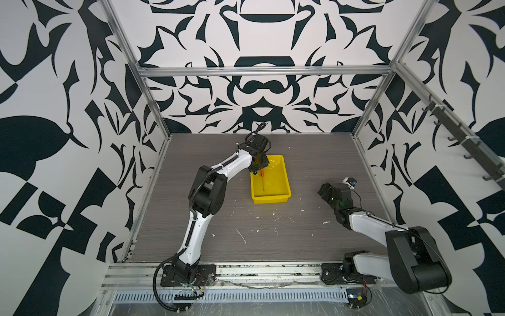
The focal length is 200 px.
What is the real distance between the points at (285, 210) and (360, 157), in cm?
58.1
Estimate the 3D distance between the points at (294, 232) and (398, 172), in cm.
55.7
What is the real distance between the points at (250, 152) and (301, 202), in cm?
39.5
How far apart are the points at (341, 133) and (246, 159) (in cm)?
81.8
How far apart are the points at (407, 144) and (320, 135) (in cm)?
46.5
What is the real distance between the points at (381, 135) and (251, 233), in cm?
83.3
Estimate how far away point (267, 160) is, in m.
0.922
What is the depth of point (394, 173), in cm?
93.9
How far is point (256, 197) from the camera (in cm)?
88.7
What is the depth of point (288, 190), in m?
0.911
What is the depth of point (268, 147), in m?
0.861
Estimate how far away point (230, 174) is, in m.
0.650
